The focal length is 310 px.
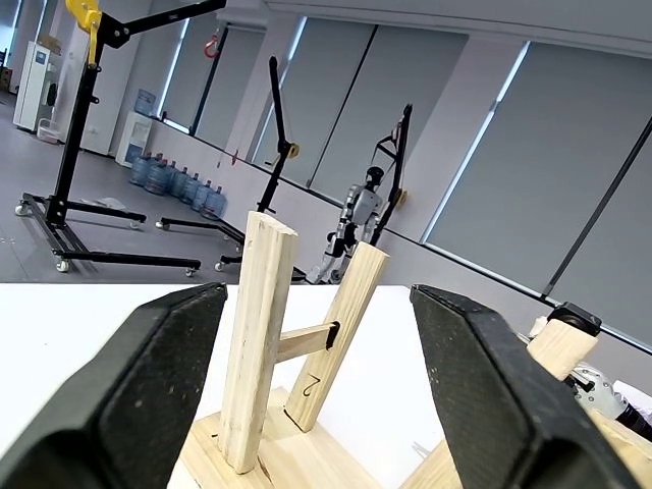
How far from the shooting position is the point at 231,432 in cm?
23.9

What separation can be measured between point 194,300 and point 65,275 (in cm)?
210.0

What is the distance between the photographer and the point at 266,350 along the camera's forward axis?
0.212m

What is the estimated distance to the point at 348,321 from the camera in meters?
0.310

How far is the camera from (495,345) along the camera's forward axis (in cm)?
6.2

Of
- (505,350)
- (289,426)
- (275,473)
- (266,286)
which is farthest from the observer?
(289,426)

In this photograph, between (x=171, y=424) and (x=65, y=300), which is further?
(x=65, y=300)

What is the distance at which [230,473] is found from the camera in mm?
243

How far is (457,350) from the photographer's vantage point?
0.071 meters

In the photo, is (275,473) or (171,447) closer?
(171,447)

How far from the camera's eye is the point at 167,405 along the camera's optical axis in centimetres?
6.6

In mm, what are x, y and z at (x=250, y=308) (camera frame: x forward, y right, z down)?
(208, -51, 28)

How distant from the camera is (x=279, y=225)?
19.7 centimetres

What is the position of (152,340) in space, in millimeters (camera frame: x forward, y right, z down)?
(62, -35, 15)

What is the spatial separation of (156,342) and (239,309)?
0.154 meters

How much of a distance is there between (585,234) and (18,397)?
9.490 feet

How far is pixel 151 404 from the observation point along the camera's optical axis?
0.060m

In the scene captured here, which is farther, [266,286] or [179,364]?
[266,286]

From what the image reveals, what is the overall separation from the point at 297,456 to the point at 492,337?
11.52 inches

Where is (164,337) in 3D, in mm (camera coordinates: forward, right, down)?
(65, -34, 15)

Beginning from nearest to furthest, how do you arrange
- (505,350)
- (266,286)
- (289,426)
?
1. (505,350)
2. (266,286)
3. (289,426)

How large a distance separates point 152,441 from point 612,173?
3001 mm

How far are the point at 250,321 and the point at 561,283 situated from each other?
107.03 inches
